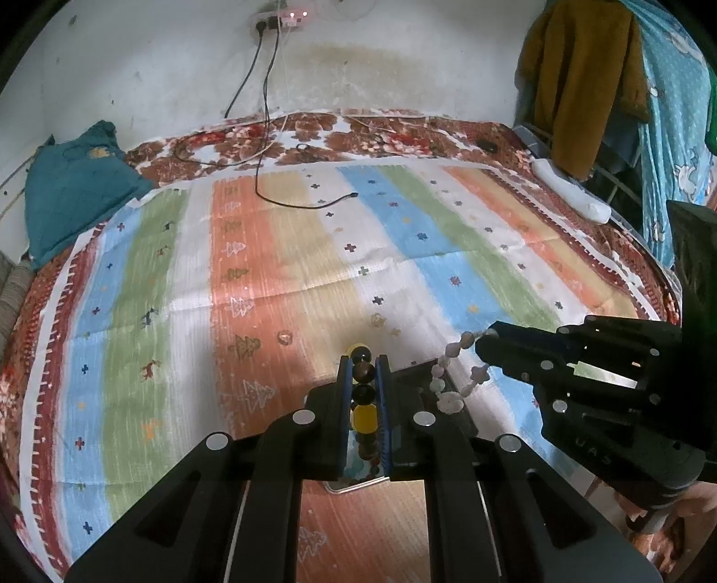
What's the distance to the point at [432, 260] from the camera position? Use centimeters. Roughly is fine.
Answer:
46 centimeters.
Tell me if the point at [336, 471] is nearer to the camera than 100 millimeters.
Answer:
Yes.
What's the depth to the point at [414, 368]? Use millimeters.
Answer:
256 millimeters.
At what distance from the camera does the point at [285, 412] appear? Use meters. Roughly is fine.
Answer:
0.26 meters.
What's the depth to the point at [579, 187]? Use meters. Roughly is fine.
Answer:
0.79 meters.
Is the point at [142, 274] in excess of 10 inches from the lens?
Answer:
Yes.
